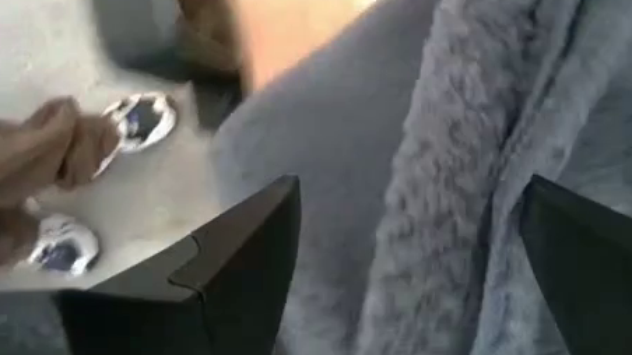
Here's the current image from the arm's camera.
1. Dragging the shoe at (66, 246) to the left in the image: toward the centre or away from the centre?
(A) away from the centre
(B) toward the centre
A
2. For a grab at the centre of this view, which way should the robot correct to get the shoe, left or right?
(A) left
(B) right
A
